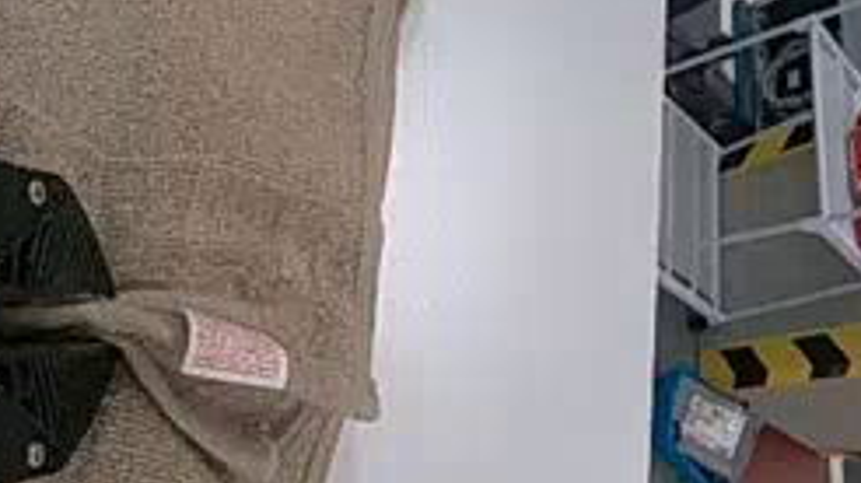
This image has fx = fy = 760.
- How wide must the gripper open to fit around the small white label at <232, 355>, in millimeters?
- 14 millimeters
